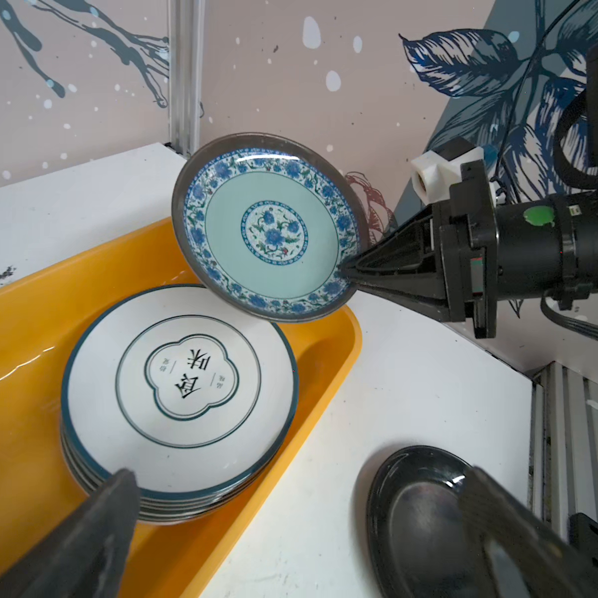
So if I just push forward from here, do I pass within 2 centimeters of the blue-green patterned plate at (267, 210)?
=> No
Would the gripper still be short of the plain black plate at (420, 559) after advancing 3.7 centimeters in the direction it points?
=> Yes
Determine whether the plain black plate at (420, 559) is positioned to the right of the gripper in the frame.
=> Yes
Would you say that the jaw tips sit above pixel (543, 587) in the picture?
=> Yes.
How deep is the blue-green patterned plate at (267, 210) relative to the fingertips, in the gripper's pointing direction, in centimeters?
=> 20.4 centimeters along the approach axis.
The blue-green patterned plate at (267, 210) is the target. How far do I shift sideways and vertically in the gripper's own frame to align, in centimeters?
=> It's 2.3 centimeters left and 2.2 centimeters up.
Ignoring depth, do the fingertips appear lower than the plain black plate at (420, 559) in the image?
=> No.
